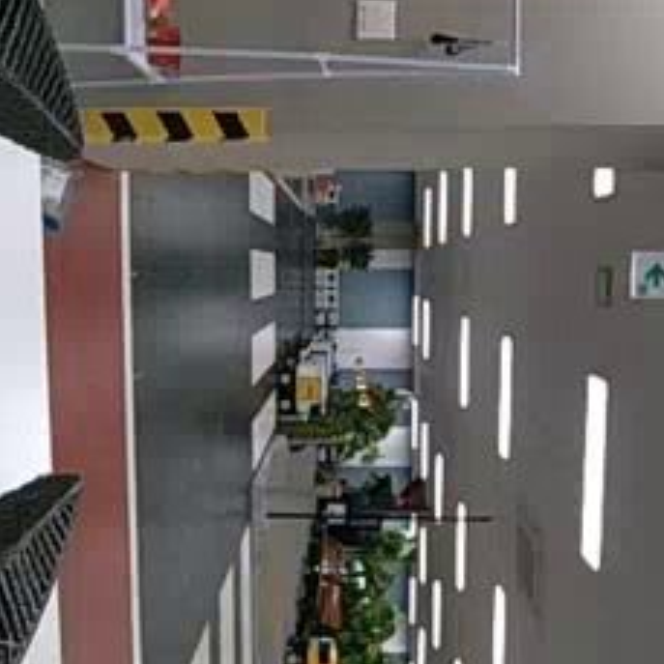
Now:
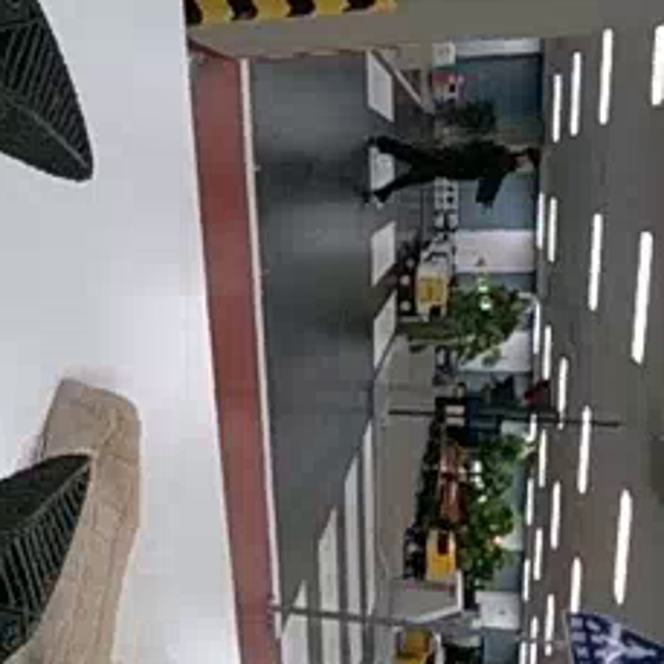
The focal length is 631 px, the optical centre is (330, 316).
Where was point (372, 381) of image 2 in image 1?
[250, 482]
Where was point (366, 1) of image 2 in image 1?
[240, 134]
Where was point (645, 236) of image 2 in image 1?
[505, 339]
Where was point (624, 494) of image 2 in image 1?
[498, 591]
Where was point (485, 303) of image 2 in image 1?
[363, 401]
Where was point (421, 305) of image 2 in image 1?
[301, 404]
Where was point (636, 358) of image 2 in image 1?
[502, 454]
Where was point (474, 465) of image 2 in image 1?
[355, 565]
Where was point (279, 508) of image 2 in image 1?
[145, 629]
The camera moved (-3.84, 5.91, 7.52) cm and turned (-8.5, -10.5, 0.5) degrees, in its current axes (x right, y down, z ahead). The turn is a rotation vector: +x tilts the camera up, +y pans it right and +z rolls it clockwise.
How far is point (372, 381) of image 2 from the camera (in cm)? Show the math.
In image 1: (250, 482)
Lens distortion: small
With the camera's turn undone = (250, 482) rotated by (8.5, 10.5, -0.5) degrees = (368, 384)
Parallax in x = 368 - 372 = -4 px, too small to triangulate
Estimated depth ~ 670.2 cm
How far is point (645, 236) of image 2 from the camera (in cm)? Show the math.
In image 1: (505, 339)
Lens distortion: small
With the camera's turn undone = (505, 339) rotated by (8.5, 10.5, -0.5) degrees = (639, 241)
Parallax in x = 639 - 645 = -6 px, too small to triangulate
Estimated depth ~ 593.3 cm
